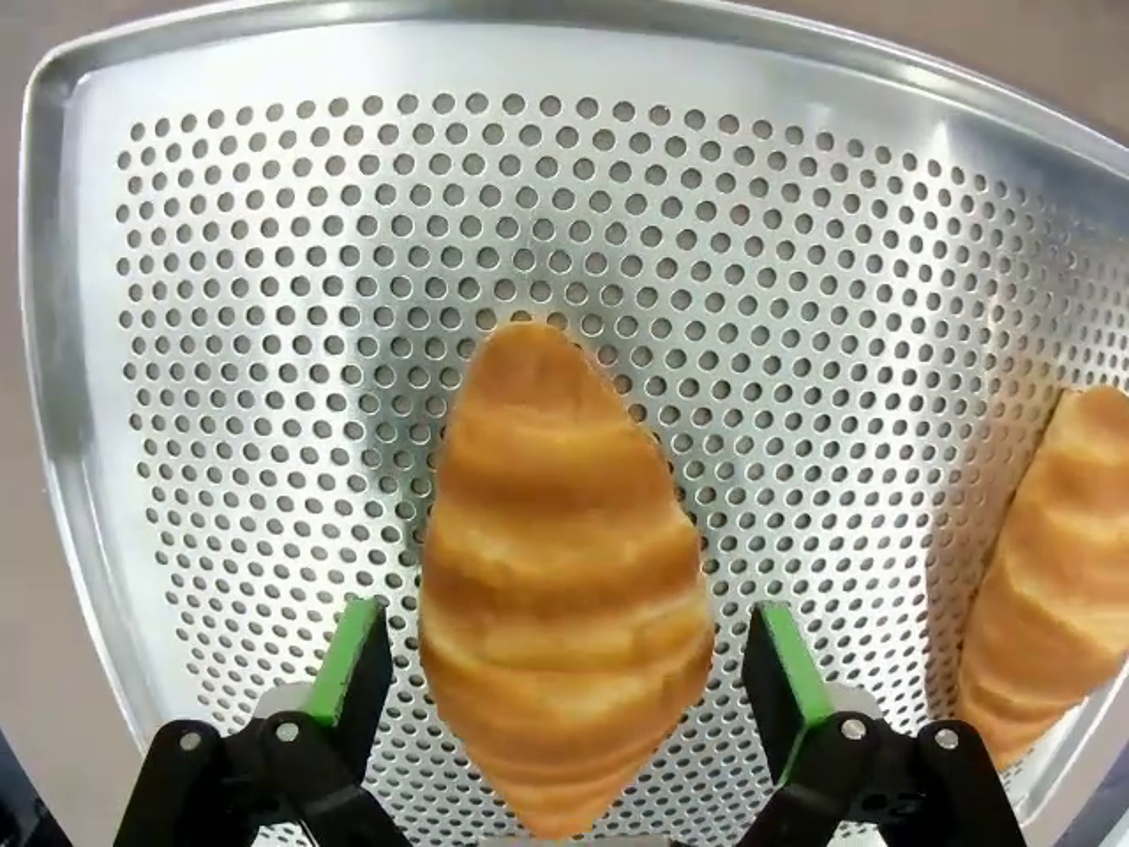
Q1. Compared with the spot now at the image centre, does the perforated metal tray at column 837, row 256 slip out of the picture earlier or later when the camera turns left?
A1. Earlier

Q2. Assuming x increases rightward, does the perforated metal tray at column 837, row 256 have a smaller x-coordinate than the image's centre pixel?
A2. No

